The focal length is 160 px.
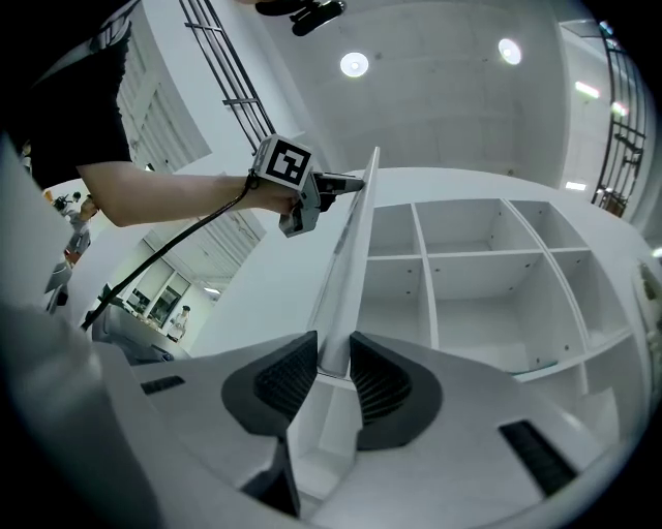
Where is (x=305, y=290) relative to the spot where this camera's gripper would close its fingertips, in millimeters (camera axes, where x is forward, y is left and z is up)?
(757, 148, -134)

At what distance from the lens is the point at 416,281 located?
48.3cm

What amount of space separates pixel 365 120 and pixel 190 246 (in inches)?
223.08

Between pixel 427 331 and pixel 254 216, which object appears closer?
pixel 427 331

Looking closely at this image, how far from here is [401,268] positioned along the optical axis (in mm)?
458

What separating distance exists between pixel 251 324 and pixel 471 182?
2038 millimetres

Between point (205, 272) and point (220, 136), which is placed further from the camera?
point (205, 272)

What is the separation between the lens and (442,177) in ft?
4.14

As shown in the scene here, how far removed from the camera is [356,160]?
4.40 meters

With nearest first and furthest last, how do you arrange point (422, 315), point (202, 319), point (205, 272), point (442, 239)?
point (422, 315)
point (442, 239)
point (205, 272)
point (202, 319)

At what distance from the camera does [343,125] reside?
3.60 m

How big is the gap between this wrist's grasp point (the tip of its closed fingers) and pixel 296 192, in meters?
0.22

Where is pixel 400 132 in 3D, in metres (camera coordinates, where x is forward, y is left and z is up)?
(3.444, -1.873, 3.469)

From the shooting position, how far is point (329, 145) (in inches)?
144.32

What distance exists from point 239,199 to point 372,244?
724 millimetres

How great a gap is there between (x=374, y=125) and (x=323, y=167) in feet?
6.48

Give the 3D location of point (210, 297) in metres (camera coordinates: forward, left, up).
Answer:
(5.334, 5.007, -1.608)

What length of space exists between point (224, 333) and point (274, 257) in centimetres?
67.4

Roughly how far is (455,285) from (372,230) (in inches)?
17.80

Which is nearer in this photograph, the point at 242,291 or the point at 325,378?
the point at 325,378

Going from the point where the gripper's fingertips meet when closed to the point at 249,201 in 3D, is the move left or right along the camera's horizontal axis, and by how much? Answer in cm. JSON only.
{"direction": "left", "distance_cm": 12.9}

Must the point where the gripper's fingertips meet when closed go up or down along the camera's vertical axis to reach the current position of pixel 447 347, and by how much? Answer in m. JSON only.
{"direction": "down", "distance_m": 0.246}

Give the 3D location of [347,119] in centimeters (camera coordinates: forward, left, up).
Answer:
(346.4, -38.3, 382.0)

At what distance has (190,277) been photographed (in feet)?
16.12

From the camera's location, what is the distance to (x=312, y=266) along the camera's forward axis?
0.99 meters

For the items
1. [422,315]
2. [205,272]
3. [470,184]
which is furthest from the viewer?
[205,272]

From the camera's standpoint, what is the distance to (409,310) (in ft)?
1.78
